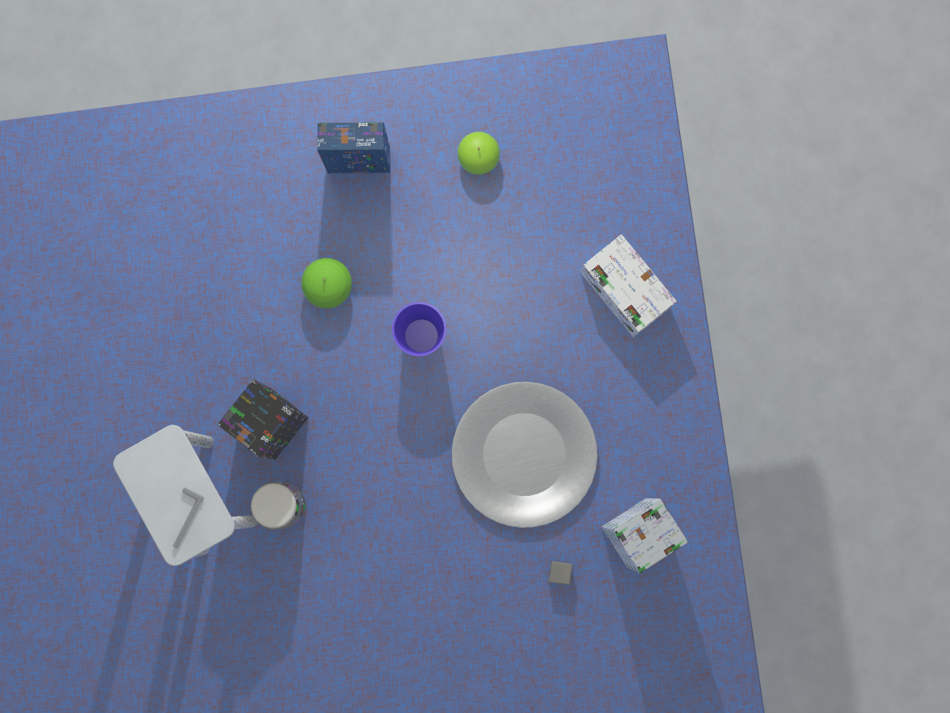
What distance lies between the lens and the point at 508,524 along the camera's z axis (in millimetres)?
2387

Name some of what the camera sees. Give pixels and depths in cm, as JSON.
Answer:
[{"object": "plate", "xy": [524, 454], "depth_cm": 240.6}, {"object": "cup", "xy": [419, 329], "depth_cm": 242.2}]

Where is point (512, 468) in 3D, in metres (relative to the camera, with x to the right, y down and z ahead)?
(0.054, 0.162, 2.405)

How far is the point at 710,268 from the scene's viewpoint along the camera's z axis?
10.992 feet

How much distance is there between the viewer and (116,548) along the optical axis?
2400mm

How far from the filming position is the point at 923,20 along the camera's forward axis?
133.58 inches

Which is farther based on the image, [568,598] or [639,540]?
[568,598]

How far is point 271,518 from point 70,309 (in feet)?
1.476

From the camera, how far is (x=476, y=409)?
2402 mm

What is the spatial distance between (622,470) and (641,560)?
23.1 cm

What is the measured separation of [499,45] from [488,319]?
1.124 m

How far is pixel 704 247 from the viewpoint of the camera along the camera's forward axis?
3354 mm

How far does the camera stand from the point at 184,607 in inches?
94.19

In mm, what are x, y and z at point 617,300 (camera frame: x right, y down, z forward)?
(201, -79, 2350)

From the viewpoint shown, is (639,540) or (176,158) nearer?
(639,540)

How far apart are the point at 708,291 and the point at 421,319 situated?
1.076 metres

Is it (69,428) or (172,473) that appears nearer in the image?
(172,473)

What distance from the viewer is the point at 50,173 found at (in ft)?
8.025
